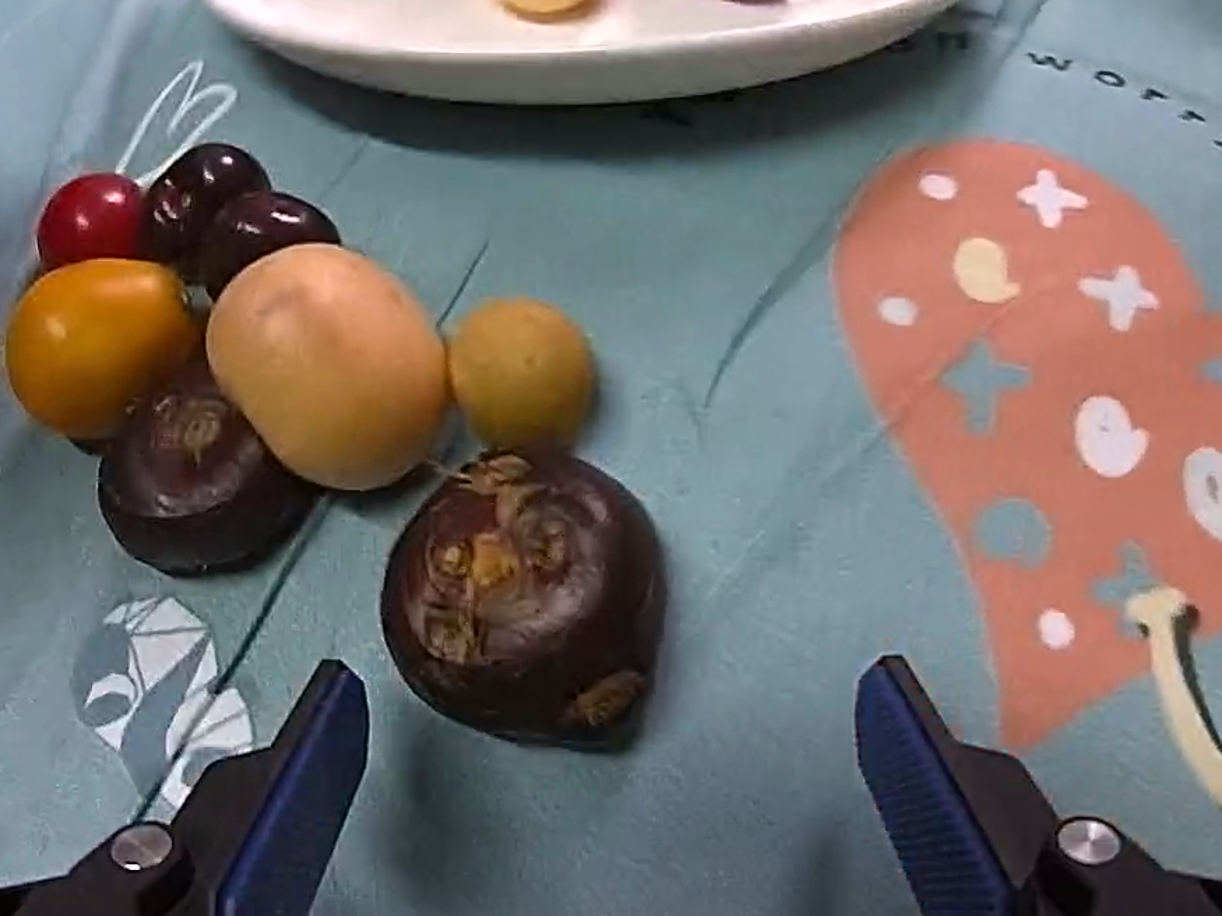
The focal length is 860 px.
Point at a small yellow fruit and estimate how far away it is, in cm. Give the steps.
Pixel: (524, 376)
Endpoints: (450, 378), (594, 365)
Apparent size = √((594 - 450)² + (378 - 365)²) = 145 px
True size ≈ 2.4 cm
Distance from the camera = focal length · true size / apparent size = 860 · 2.4 / 145 = 14.2 cm
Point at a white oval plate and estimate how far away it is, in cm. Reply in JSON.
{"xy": [407, 16], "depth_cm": 21.7}
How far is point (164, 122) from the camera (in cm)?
20.9
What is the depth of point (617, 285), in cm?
17.1
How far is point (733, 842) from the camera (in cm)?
12.3
